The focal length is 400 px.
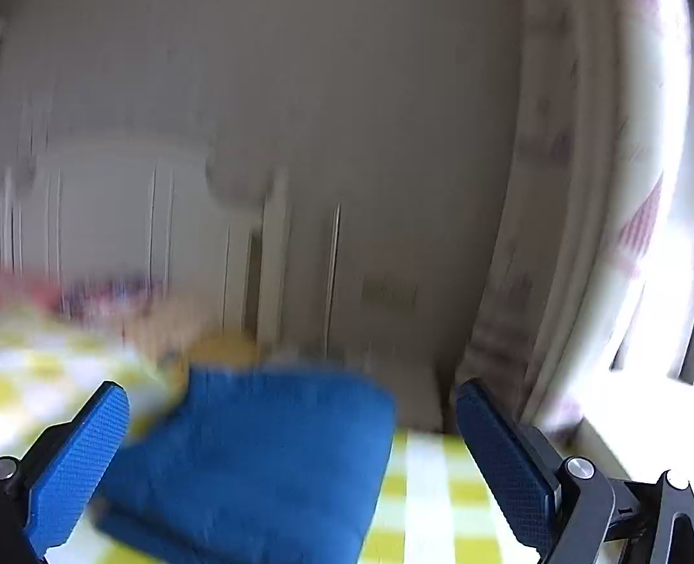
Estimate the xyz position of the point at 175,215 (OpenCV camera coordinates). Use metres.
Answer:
(-0.602, -0.237, 1.300)

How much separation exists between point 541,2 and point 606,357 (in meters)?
1.00

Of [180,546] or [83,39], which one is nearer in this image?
[180,546]

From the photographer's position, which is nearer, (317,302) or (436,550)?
(436,550)

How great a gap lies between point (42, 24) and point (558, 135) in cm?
231.7

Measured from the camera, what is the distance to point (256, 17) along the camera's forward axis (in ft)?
3.83

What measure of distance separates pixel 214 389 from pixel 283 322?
0.90 metres

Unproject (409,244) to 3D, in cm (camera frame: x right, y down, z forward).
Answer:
(20.0, -11.8, 124.9)

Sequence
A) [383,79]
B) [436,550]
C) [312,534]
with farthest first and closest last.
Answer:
[383,79] > [436,550] > [312,534]

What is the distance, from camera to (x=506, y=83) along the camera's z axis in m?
1.10

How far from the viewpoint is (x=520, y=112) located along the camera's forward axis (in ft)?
3.11

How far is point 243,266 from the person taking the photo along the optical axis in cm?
130.3

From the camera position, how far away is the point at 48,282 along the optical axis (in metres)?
1.36

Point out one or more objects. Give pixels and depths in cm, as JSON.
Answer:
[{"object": "jacket", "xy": [264, 471], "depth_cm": 32.6}]

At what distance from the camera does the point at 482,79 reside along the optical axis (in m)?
1.11

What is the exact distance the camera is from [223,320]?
53.00 inches

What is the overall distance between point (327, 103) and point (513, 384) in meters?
1.00

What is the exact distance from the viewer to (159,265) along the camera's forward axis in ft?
4.41
